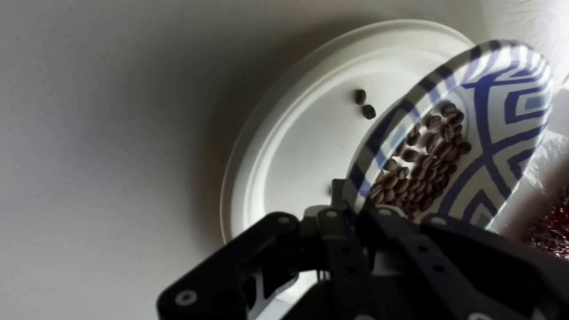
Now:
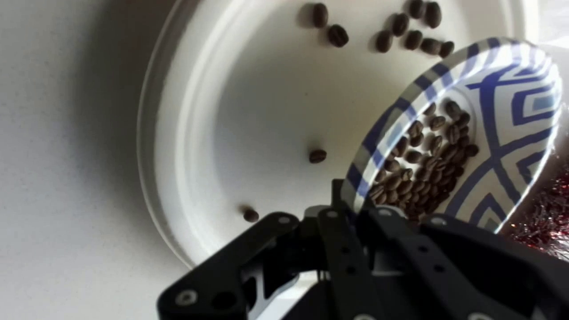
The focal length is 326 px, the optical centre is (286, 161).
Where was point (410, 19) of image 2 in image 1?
hidden
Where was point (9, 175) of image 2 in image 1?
[129, 221]
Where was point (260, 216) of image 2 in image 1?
hidden
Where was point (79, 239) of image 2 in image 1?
[164, 263]
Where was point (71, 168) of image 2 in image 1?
[166, 215]
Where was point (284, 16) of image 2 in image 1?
[308, 114]
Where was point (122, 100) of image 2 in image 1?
[202, 172]
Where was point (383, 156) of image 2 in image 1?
moved
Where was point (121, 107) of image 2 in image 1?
[201, 176]
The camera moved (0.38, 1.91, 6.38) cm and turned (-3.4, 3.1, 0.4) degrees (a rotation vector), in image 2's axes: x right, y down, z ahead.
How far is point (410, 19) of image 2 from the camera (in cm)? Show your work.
In image 1: hidden, so can't triangulate
Depth ≈ 16.2 cm
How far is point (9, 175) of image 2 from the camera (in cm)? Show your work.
In image 1: (129, 221)
Lens distortion: small
Without the rotation = (129, 221) rotated by (3.4, -3.1, -0.4) degrees = (109, 204)
Disparity in x = 109 - 9 = 100 px
Pixels from centre = 109 - 286 = -177 px
Depth = (focal length * move right - pixels from centre * move ahead) / disparity = (326 * 0.38 - (-177) * 6.38) / 100 = (123.88 - (-1129.26)) / 100 = 1253.14 / 100 = 12.5 cm
